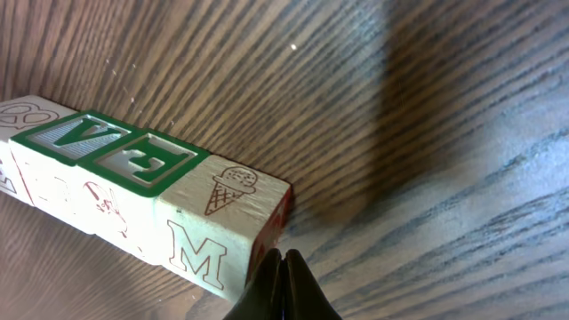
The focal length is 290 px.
**Work out how the tool tip must move in its own frame to touch the picture-faced block at pixel [224, 203].**
0.016 meters to the left, then 0.025 meters up, then 0.001 meters back.

